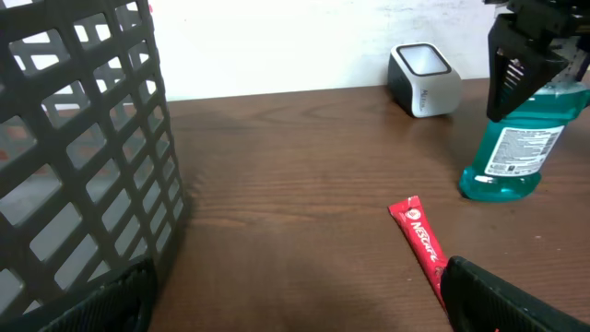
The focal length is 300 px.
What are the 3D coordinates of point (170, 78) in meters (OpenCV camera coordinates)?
(-0.240, -0.165, 0.562)

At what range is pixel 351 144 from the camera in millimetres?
440

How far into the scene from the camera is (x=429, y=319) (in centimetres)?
23.7

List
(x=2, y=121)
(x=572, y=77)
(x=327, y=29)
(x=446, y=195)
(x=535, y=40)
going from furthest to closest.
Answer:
(x=327, y=29) > (x=446, y=195) > (x=572, y=77) > (x=535, y=40) > (x=2, y=121)

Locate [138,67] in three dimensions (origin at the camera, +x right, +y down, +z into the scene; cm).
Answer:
(-10.5, -6.5, 19.7)

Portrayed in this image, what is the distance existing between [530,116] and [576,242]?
138 millimetres

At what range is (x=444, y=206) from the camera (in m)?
0.34

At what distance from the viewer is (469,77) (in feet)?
2.01

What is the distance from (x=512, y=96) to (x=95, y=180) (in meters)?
0.31

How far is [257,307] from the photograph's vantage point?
24.9cm

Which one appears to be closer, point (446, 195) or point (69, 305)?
point (69, 305)

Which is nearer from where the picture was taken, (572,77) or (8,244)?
(8,244)

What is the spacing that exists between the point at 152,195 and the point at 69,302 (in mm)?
180

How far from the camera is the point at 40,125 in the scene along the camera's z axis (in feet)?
0.40

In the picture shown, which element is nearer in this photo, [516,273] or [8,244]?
[8,244]

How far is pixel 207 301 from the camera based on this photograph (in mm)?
255

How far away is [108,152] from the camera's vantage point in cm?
16.7

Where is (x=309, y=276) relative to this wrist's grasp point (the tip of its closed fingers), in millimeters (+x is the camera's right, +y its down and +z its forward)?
(12, 66, 177)

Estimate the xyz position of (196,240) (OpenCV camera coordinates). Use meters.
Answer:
(-0.103, 0.076, 0.308)

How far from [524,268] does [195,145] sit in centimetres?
42.3

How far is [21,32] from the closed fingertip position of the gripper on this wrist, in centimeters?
13.5

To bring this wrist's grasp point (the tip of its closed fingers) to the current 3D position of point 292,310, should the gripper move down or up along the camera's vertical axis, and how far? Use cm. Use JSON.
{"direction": "down", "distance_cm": 8.5}

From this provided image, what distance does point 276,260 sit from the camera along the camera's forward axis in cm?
28.6

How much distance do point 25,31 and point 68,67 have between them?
22mm

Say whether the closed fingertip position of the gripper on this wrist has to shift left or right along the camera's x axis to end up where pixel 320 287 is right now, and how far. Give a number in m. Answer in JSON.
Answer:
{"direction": "right", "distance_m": 0.021}

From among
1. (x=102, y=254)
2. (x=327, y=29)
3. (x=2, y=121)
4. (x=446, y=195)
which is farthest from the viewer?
(x=327, y=29)

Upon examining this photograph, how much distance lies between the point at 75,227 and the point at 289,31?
480mm
